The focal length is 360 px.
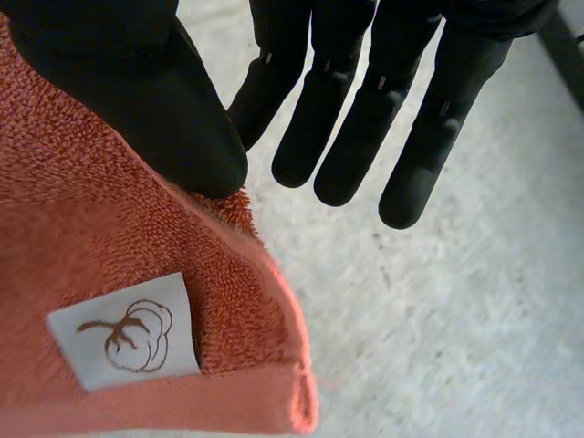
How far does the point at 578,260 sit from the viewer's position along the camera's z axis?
0.59m

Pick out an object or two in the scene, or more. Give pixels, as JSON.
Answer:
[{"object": "cotton-flower drawing", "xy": [123, 333]}, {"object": "towel", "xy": [56, 210]}]
